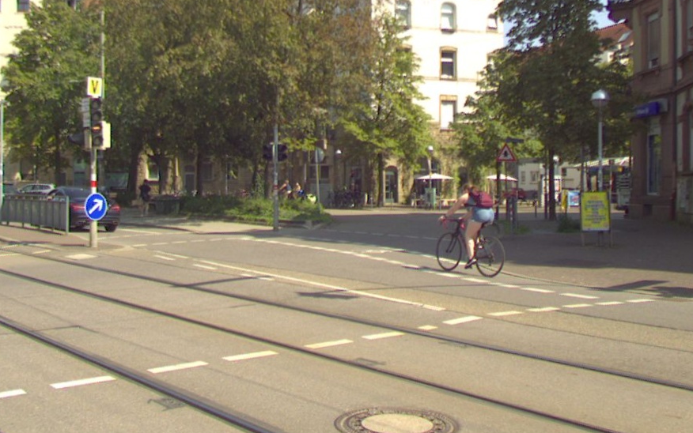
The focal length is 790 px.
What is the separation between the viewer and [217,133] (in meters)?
34.0

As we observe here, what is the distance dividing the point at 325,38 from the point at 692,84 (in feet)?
42.1

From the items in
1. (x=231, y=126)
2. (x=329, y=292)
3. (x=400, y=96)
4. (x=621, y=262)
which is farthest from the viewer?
(x=400, y=96)

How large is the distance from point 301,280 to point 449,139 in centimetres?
4571

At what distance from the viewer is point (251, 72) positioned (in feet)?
88.2

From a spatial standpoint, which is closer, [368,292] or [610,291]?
[368,292]

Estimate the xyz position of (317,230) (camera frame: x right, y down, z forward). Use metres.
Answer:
(-1.01, 0.44, 27.17)

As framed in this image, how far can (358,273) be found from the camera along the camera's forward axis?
13.4m

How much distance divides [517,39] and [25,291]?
23398 mm

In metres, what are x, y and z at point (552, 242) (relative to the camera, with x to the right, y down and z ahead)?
(5.31, 0.65, 20.79)

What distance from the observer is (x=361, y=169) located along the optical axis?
182ft

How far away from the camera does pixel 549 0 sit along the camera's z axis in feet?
103

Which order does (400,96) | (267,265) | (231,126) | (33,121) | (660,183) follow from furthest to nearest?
(400,96) → (33,121) → (231,126) → (660,183) → (267,265)

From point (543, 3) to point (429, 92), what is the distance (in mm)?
25731

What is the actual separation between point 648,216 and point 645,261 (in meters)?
15.1

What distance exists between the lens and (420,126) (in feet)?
154

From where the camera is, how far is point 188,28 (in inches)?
1213

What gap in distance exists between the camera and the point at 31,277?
42.4 ft

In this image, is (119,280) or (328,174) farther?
(328,174)

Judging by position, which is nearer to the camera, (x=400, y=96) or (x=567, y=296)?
(x=567, y=296)

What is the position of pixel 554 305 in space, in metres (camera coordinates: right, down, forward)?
(2.60, 1.08, 10.13)

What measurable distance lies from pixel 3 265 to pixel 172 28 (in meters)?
22.1

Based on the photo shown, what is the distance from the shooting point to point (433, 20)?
56.3 meters
